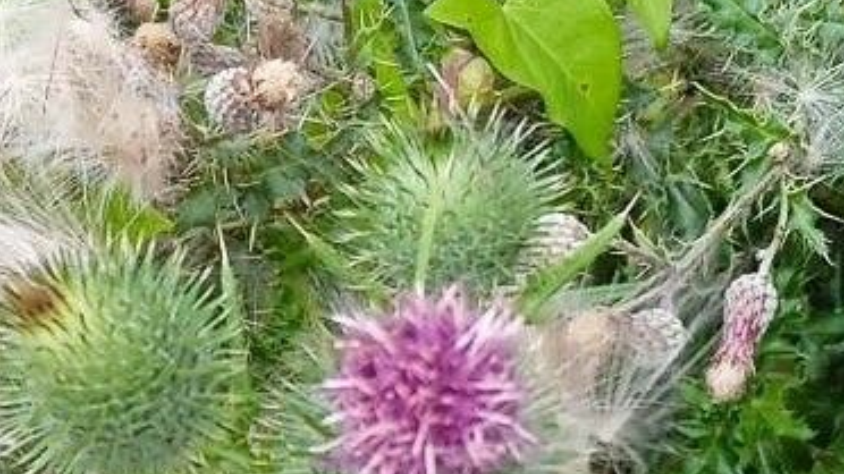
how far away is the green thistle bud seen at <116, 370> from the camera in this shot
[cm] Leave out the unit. 34.9
